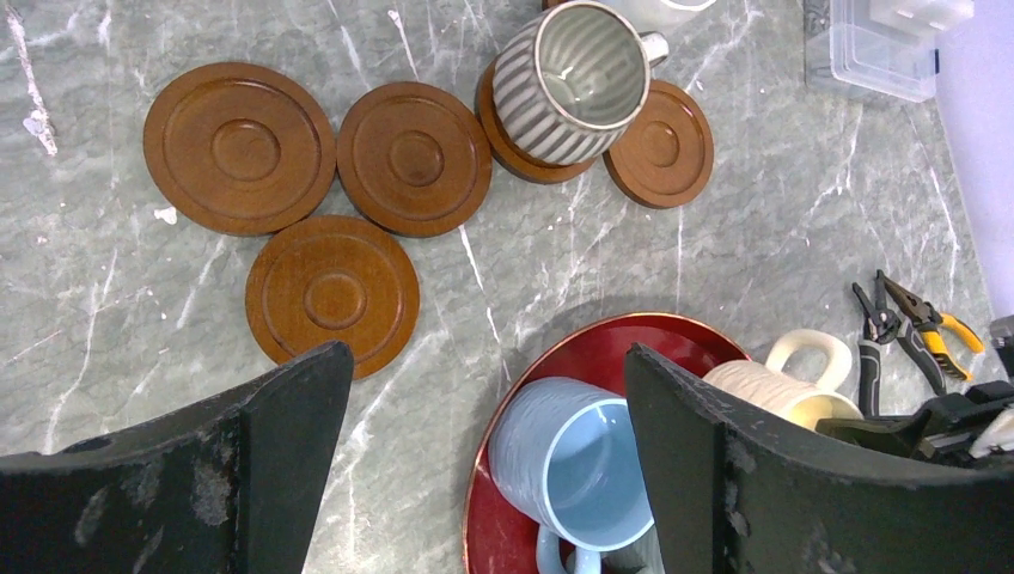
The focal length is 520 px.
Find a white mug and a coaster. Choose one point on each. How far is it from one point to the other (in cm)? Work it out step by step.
White mug: at (572, 77), depth ≈ 38.1 cm
Coaster: at (237, 126), depth ≈ 32.4 cm
Difference in the image plane ≈ 22.5 cm
Depth difference = 38.1 − 32.4 = 5.7 cm
Distance = √(difference in the image plane² + depth difference²) = √(22.5² + 5.7²) = 23.2 cm
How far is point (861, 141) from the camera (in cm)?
54.4
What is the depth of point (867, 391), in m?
0.51
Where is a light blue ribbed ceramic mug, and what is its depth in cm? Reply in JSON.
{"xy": [564, 465], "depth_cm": 37.7}
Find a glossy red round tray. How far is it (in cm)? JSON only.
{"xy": [586, 355], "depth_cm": 40.4}
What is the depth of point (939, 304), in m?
0.57
